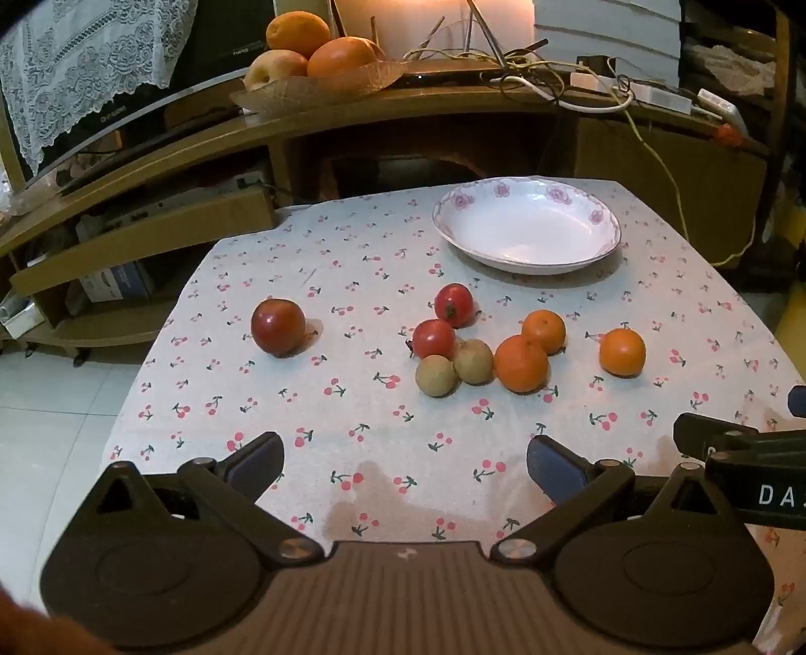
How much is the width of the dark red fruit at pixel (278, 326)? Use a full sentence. The real-world width of the dark red fruit at pixel (278, 326) is close to 1.5 inches.
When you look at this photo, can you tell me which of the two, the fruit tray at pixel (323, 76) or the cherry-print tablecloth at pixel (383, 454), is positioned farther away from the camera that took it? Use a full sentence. Ranking the fruit tray at pixel (323, 76) and the cherry-print tablecloth at pixel (383, 454) by depth, the farther comes out as the fruit tray.
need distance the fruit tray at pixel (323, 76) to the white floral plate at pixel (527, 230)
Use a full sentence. Between the fruit tray at pixel (323, 76) and the white floral plate at pixel (527, 230), the distance is 10.1 inches.
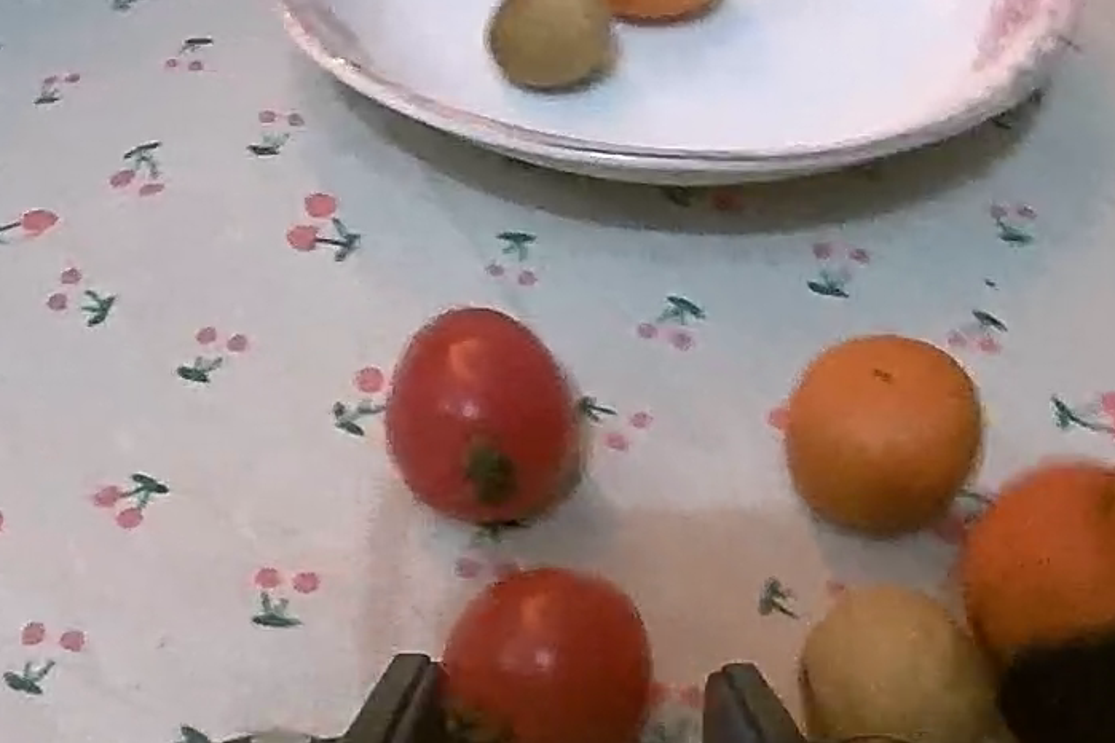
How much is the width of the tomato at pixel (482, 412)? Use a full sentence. The real-world width of the tomato at pixel (482, 412) is close to 1.0 inches.
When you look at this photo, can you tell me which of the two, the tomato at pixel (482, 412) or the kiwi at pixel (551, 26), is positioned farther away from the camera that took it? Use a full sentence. Ranking the tomato at pixel (482, 412) and the kiwi at pixel (551, 26) by depth, the farther comes out as the kiwi.
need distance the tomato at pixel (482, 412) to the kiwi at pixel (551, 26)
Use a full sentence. Between the tomato at pixel (482, 412) and the kiwi at pixel (551, 26), the distance is 3.3 inches.
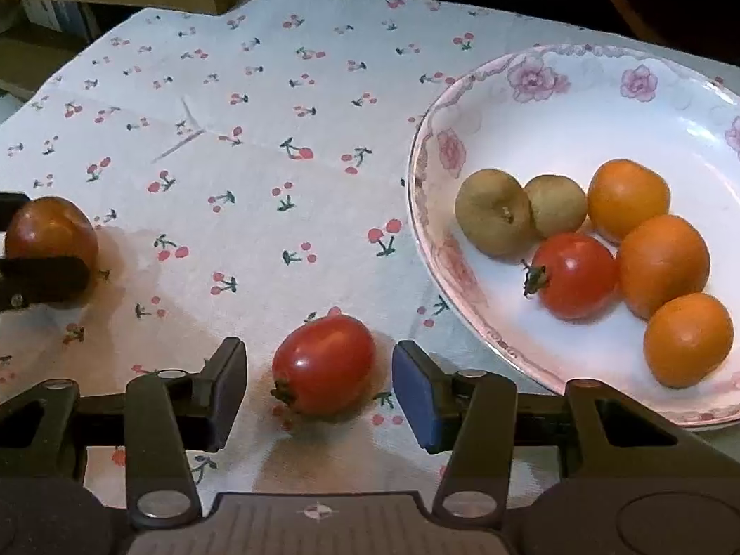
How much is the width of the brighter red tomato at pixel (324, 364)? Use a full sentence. The real-world width of the brighter red tomato at pixel (324, 364) is close to 1.1 inches.
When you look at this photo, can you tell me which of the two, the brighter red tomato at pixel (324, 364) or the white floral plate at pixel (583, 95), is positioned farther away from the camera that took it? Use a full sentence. Ranking the brighter red tomato at pixel (324, 364) and the white floral plate at pixel (583, 95) by depth, the farther comes out as the white floral plate.
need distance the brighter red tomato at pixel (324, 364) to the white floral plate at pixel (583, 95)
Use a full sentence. Between the brighter red tomato at pixel (324, 364) and the white floral plate at pixel (583, 95), the distance is 6.0 inches.
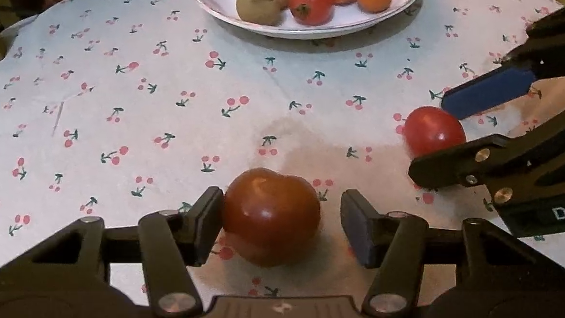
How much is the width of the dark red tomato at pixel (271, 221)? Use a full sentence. The real-world width of the dark red tomato at pixel (271, 221) is close to 1.4 inches.
